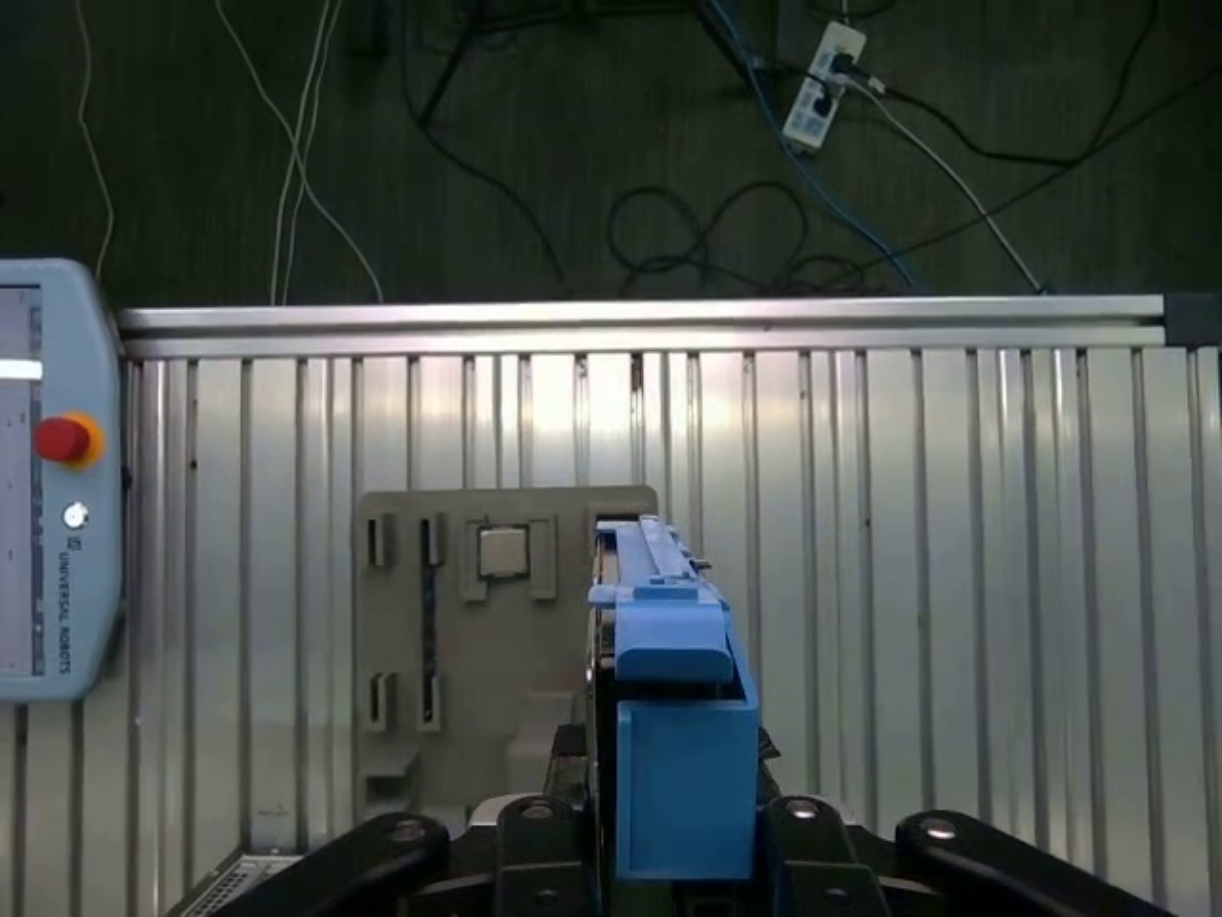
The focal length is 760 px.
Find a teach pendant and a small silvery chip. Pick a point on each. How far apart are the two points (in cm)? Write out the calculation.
Teach pendant: at (48, 478), depth ≈ 50.0 cm
Small silvery chip: at (505, 551), depth ≈ 51.8 cm
Difference across the image ≈ 30.7 cm
Depth difference = 51.8 − 50.0 = 1.8 cm
Total distance = √(difference across the image² + depth difference²) = √(30.7² + 1.8²) = 30.8 cm
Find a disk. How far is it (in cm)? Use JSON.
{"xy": [671, 717], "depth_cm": 11.0}
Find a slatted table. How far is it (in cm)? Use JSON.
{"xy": [919, 574], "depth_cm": 53.5}
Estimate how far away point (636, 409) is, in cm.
54.3
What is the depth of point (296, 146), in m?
1.411
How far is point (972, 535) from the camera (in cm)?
53.6
